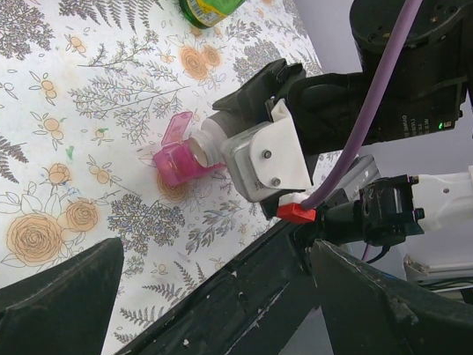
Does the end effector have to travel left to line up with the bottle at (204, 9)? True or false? True.
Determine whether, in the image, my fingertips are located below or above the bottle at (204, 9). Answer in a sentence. The fingertips appear below the bottle at (204, 9) in the image.
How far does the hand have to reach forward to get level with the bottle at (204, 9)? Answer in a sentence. Ignoring sideways offset, the bottle at (204, 9) is ahead of the fingertips along the gripper's axis by 379 millimetres.
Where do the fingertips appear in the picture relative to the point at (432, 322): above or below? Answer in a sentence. The fingertips appear above the point at (432, 322) in the picture.
